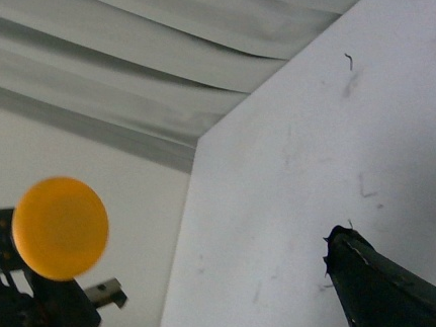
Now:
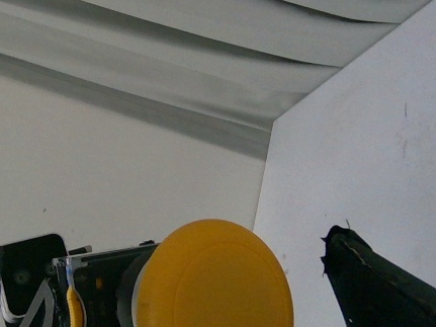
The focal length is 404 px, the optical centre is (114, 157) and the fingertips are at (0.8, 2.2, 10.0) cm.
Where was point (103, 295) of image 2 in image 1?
[4, 230]
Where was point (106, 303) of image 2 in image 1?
[6, 235]
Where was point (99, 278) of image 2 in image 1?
[2, 221]
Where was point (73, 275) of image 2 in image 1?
out of view
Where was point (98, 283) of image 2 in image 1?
[1, 223]
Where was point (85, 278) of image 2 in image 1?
out of view
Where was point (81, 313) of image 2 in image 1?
out of view
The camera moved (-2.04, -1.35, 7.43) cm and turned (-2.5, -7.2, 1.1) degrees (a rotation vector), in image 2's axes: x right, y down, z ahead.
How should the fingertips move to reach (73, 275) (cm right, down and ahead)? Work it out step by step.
Match in image 1: out of view, so can't triangulate
Depth by eye ≈ 10.4 cm
Right of the camera = (x − centre x) × depth ÷ focal length = (73 − 114) × 10.4 ÷ 404 = -1.1 cm
Down from the camera = (y − centre y) × depth ÷ focal length = (275 − 157) × 10.4 ÷ 404 = 3.0 cm
From the fingertips = (right, down, depth) − fingertips = (-1.1, 3.0, 10.4) − (0.8, 2.2, 10.0) = (-1.9, 0.8, 0.4) cm
Between the fingers? yes
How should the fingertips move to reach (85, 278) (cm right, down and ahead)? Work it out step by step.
Match in image 1: out of view, so can't triangulate
Depth by eye ≈ 10.4 cm
Right of the camera = (x − centre x) × depth ÷ focal length = (85 − 114) × 10.4 ÷ 404 = -0.7 cm
Down from the camera = (y − centre y) × depth ÷ focal length = (278 − 157) × 10.4 ÷ 404 = 3.1 cm
From the fingertips = (right, down, depth) − fingertips = (-0.7, 3.1, 10.4) − (0.8, 2.2, 10.0) = (-1.5, 0.9, 0.4) cm
Between the fingers? yes
